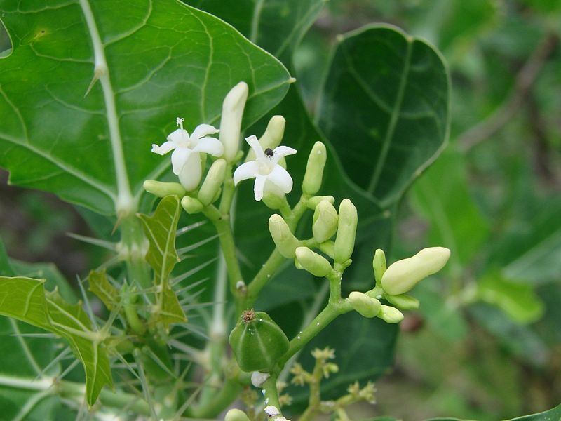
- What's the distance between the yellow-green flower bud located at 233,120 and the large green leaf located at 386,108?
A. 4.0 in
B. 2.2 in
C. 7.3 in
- B
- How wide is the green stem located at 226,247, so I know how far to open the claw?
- 0.1 in
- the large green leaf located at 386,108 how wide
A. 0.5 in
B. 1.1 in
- B
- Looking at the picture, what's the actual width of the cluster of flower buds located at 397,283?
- 0.4 in
